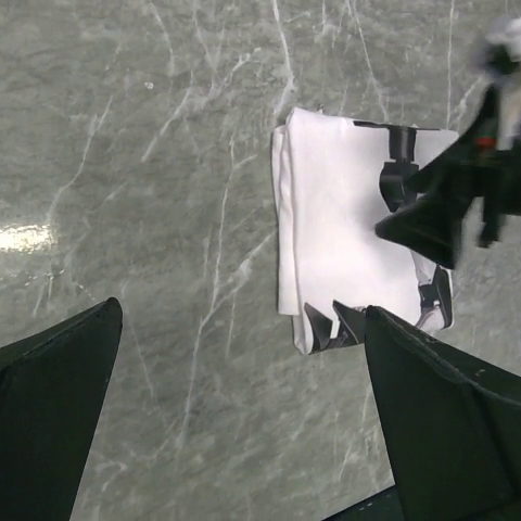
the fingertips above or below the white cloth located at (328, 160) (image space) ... below
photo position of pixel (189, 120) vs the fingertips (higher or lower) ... higher
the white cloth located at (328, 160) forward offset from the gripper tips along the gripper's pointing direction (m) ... 0.265
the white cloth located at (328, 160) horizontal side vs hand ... right
